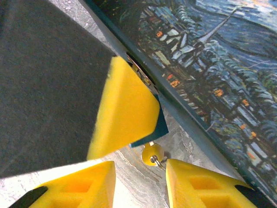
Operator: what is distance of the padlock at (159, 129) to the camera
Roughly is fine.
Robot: 9 cm.
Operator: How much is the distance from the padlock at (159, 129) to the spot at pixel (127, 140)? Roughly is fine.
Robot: 3 cm.
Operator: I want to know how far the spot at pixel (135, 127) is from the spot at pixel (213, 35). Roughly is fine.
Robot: 5 cm.
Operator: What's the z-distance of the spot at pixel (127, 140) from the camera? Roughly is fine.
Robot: 6 cm.
